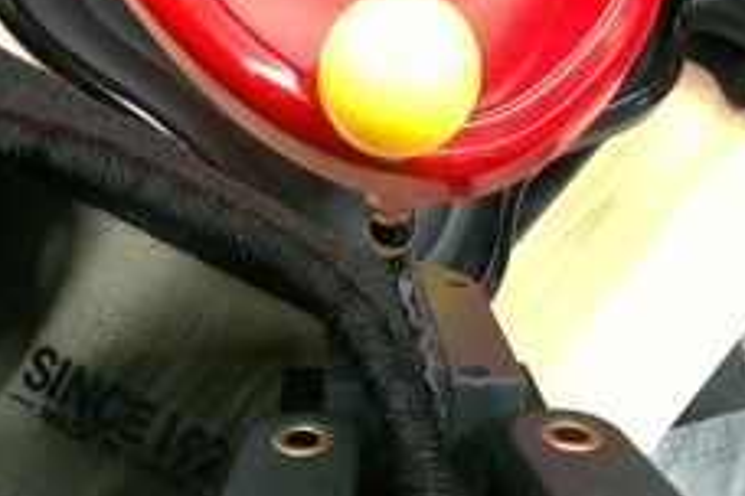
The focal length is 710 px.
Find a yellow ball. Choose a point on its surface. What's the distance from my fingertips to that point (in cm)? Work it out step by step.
Where the fingertips would meet: pixel (377, 309), depth: about 10.8 cm
Yellow ball: pixel (400, 53), depth: about 12.5 cm
Ahead = object depth - fingertip depth = 12.5 - 10.8 = 1.7 cm
Right of the fingertips: about 0.5 cm
Down from the fingertips: about -4.6 cm
Total distance = sqrt(ahead^2 + right^2 + down^2) = sqrt(1.7^2 + 0.5^2 + (-4.6)^2) = 4.9 cm
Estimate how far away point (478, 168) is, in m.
0.16
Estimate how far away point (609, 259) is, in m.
0.48
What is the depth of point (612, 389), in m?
0.46
